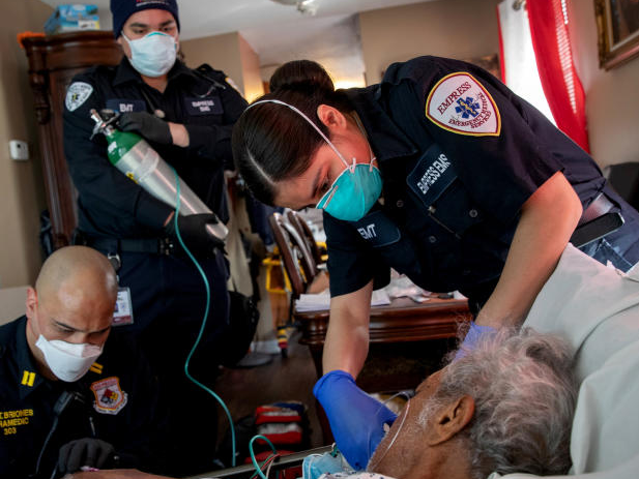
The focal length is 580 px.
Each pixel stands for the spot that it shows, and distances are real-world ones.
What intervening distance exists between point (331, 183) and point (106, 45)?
2.79 m

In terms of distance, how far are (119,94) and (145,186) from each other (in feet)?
1.42

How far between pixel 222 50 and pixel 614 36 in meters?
3.51

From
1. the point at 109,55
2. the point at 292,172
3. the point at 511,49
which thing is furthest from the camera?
the point at 511,49

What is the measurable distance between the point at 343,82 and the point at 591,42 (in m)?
5.09

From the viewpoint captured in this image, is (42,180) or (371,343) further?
(42,180)

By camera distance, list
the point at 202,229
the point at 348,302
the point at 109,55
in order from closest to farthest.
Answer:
the point at 348,302
the point at 202,229
the point at 109,55

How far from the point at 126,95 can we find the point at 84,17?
1.71m

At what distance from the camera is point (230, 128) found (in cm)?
214

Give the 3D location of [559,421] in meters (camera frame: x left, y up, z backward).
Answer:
(-0.34, -0.26, -0.82)

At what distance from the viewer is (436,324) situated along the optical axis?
189cm

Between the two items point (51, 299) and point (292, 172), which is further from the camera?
point (51, 299)

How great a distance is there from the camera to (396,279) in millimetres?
2564

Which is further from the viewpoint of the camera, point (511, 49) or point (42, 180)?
point (511, 49)

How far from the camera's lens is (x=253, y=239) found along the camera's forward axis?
5.12 meters

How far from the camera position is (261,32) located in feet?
18.7

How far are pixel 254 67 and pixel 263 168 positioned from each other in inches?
215

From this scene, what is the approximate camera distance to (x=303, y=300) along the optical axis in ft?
6.61

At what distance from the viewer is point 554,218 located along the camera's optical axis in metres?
1.08

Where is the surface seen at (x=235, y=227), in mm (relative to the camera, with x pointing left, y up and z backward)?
(701, 102, -4759)

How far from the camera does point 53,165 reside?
3.45 m

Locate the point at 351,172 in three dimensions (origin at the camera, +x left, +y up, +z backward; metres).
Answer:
(-0.06, 0.13, -1.17)

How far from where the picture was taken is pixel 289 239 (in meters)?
2.64
